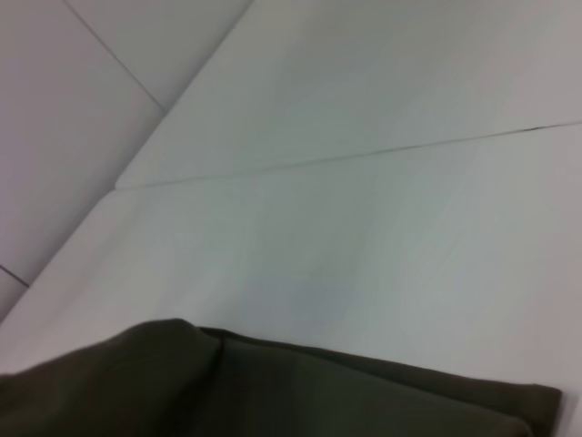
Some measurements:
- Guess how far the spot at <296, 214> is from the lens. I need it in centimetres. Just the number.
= 54.8
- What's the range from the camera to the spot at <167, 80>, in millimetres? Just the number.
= 1042
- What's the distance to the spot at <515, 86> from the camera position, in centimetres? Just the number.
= 47.9
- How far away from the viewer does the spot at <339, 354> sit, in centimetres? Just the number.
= 37.5
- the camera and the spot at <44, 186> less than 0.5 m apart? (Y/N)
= N
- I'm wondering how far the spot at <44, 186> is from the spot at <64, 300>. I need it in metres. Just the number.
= 0.234
